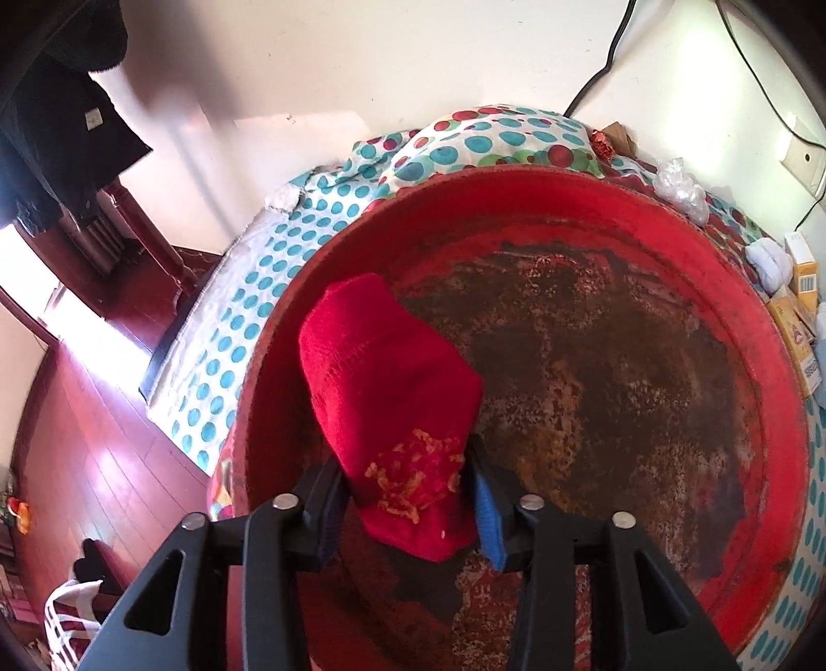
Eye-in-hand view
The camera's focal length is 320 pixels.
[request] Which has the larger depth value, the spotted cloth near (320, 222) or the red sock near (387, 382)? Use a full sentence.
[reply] For the spotted cloth near (320, 222) versus the red sock near (387, 382), the deeper object is the spotted cloth.
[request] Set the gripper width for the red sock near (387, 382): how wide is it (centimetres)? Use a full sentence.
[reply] The estimated width of the red sock near (387, 382) is 5.6 centimetres.
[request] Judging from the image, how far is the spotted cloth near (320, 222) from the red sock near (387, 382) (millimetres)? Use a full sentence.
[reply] The direct distance between the spotted cloth near (320, 222) and the red sock near (387, 382) works out to 440 millimetres.
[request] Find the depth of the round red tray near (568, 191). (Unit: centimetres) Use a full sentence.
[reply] The camera is separated from the round red tray near (568, 191) by 17.9 centimetres.
